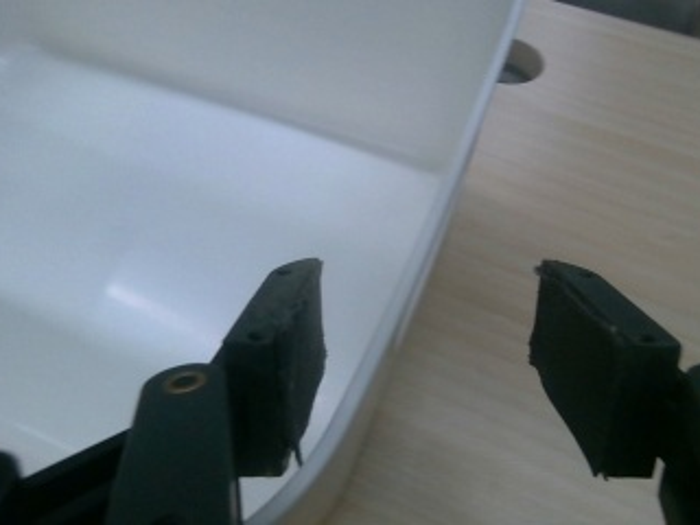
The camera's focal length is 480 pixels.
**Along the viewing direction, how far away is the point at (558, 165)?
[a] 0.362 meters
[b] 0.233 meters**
b

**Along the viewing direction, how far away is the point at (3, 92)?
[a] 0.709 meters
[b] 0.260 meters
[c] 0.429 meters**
b

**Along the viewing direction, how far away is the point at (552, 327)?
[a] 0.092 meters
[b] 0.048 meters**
a

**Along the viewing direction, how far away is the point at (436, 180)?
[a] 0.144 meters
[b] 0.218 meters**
b

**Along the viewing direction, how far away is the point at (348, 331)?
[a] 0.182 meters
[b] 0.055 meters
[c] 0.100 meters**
a

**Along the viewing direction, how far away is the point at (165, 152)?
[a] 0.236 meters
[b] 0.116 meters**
a

